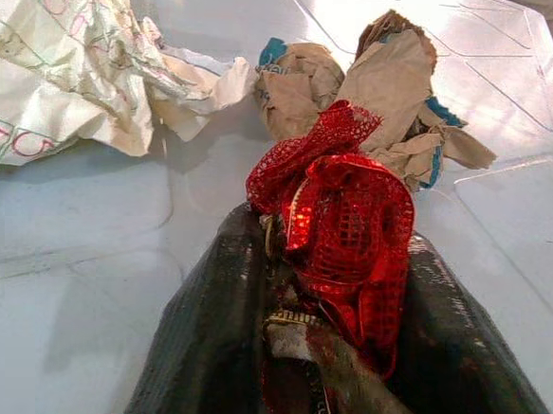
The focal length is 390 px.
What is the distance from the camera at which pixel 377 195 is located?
7.4 centimetres

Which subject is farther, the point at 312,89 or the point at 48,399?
the point at 312,89

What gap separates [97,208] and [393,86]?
0.101 m

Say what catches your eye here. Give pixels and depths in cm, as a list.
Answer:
- shiny red foil wrapper (340, 220): 7.2 cm

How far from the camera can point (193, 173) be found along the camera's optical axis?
0.422ft

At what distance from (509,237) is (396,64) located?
0.081 metres

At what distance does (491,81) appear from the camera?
0.263 m

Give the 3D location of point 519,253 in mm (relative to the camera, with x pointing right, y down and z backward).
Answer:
(92, 17, -146)

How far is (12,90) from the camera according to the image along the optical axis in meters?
0.103

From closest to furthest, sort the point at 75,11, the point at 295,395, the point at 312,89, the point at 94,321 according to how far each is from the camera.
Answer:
the point at 295,395 → the point at 94,321 → the point at 75,11 → the point at 312,89

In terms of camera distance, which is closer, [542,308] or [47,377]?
[47,377]

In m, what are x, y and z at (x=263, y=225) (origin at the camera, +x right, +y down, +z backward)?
(-0.003, 0.004, -0.084)

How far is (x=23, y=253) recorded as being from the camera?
0.329 ft

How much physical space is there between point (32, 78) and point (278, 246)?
0.286 feet

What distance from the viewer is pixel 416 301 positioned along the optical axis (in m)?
0.069

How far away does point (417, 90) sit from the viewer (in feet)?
0.416

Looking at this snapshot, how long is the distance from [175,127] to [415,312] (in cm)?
9.7

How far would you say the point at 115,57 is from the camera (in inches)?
4.63
